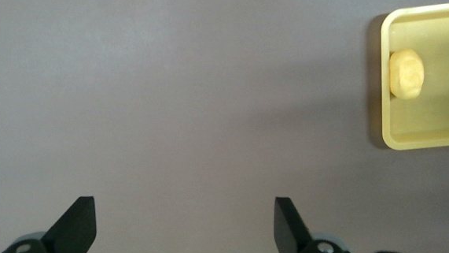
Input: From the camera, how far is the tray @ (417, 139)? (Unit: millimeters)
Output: approx. 588 millimeters
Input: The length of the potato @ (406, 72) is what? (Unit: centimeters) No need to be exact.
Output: approx. 9 centimeters
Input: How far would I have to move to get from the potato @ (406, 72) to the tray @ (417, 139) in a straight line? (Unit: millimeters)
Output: approx. 145 millimeters
